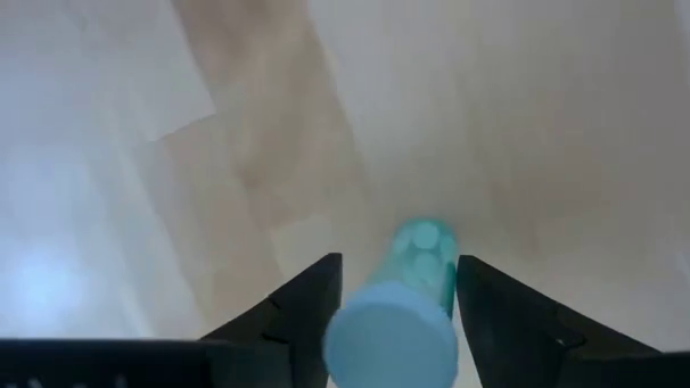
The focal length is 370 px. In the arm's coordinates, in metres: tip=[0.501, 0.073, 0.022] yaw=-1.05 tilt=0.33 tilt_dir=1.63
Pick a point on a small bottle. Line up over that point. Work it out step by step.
Small bottle: at (392, 340)
Going straight down, the gripper lands at: (401, 272)
Offset right in the image ≈ 0.007 m, after correcting for the viewing angle (in raw pixels, the point is left of the landing spot)
Offset up in the image ≈ 0.000 m
Image right, in the arm's axes = (cos(yaw), sin(yaw)) = (cos(-1.05), sin(-1.05)) = (0.498, -0.867)
Image up, in the arm's axes = (-sin(yaw), cos(yaw)) = (0.867, 0.498)
Move = offset right · image right + offset up · image up = 0.007 · (0.498, -0.867) + 0.000 · (0.867, 0.498) = (0.003, -0.006) m
New position = tip + move = (0.501, 0.073) + (0.003, -0.006) = (0.504, 0.067) m
Length of the move = √(0.003² + (-0.006)²) = 0.007 m
Lined up before moving (within 0.02 m)? 0.007 < 0.02, so yes
